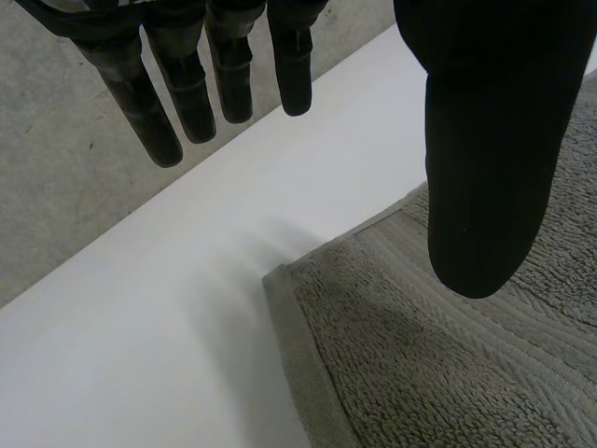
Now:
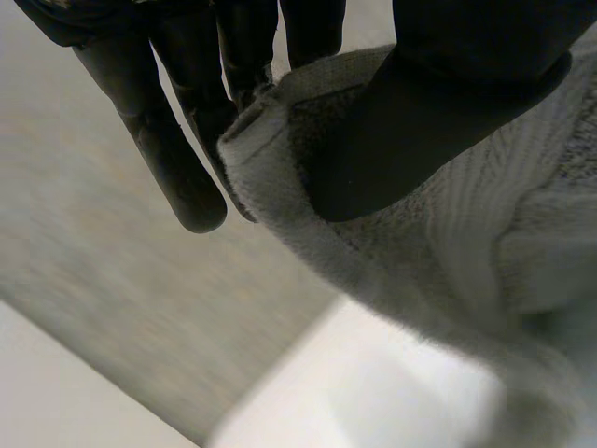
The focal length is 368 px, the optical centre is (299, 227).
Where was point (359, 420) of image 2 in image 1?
[131, 358]
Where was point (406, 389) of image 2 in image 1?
[210, 311]
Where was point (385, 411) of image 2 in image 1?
[172, 343]
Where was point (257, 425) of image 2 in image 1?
out of view
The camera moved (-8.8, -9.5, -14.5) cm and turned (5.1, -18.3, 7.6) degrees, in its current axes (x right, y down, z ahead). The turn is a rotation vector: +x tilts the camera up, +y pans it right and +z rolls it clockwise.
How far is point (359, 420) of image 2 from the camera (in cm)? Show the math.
Same point in image 1: (131, 358)
Lens distortion: small
Without the rotation = (131, 358) rotated by (-5.1, 18.3, -7.6) degrees = (274, 397)
Shift in x = 274 - 359 = -85 px
Pixels from centre = 274 - 299 = -25 px
Depth = (focal length * move right - pixels from centre * move ahead) / shift = (368 * (-8.8) - (-25) * (-14.5)) / (-85) = (-3238.4 - 362.5) / (-85) = -3600.9 / (-85) = 42.4 cm
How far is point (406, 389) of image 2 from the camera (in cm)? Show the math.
Same point in image 1: (210, 311)
Lens distortion: small
Without the rotation = (210, 311) rotated by (-5.1, 18.3, -7.6) degrees = (342, 348)
Shift in x = 342 - 406 = -64 px
Pixels from centre = 342 - 299 = 43 px
Depth = (focal length * move right - pixels from centre * move ahead) / shift = (368 * (-8.8) - 43 * (-14.5)) / (-64) = (-3238.4 - (-623.5)) / (-64) = -2614.9 / (-64) = 40.9 cm
